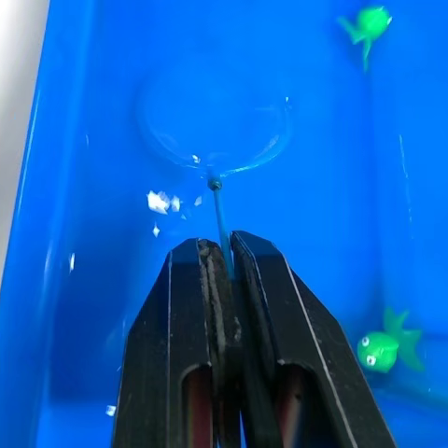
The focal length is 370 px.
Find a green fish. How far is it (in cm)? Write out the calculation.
Location: (378, 349)
Endpoints: (359, 342), (419, 338)
Size in the image = sqrt((419 - 359)**2 + (342 - 338)**2) = 60 px
True size ~ 2.4 cm
Depth = focal length * true size / size in the image = 370 * 2.4 / 60 = 14.8 cm
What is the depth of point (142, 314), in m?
0.06
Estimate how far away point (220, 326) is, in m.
0.06
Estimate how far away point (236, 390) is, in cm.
6.2
